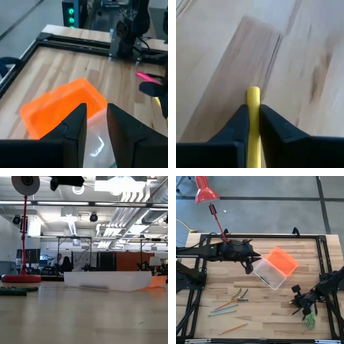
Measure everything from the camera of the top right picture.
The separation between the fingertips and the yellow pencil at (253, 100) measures 1.1cm.
